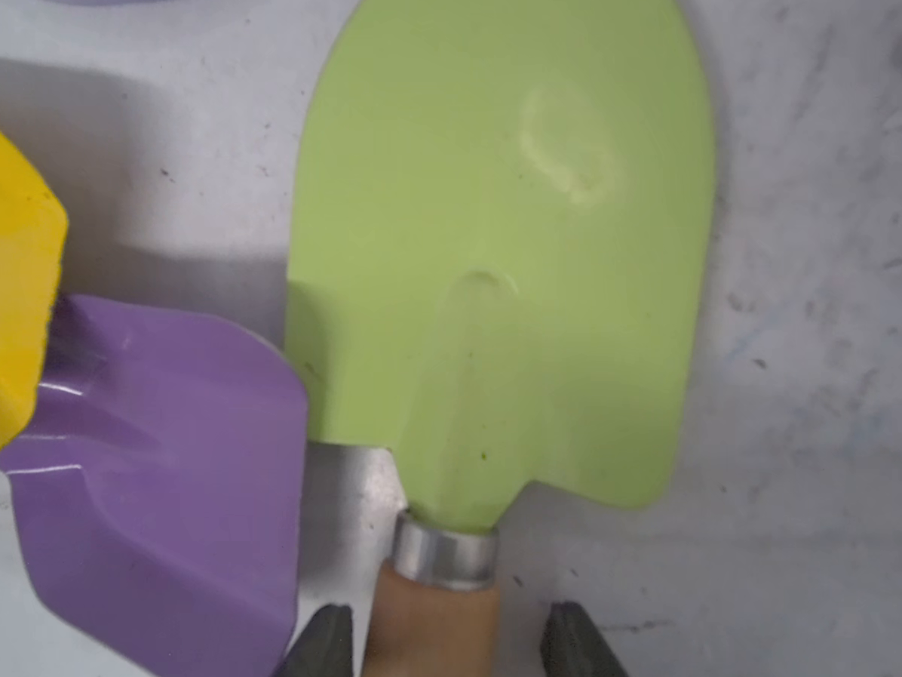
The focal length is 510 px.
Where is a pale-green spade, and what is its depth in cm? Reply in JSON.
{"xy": [497, 218], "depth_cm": 8.6}
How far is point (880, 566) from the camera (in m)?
0.083
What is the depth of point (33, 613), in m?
0.137
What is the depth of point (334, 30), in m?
0.100
